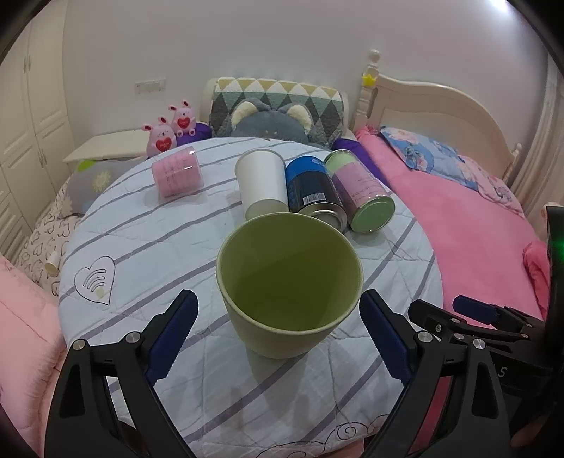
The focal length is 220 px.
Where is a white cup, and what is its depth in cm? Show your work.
Location: (259, 169)
Opposite edges: (239, 187), (285, 177)
Span in pixels = √((285 − 239)² + (187 − 177)²) = 47 px
Actual span ≈ 5.8 cm
Distance = focal length × actual span ÷ span in pixels = 220 × 5.8 ÷ 47 = 27.1 cm
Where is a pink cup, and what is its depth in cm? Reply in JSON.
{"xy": [177, 174], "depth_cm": 26.9}
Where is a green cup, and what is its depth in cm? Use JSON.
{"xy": [288, 274], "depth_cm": 16.6}
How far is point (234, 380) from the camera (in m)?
0.14
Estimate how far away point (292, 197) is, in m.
0.25
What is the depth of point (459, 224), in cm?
59.0
